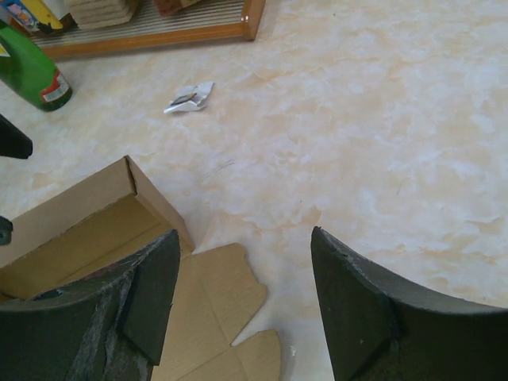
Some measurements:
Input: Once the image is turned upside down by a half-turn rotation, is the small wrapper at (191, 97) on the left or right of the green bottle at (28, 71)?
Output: Left.
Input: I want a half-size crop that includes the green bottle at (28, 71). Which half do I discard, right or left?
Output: Right.
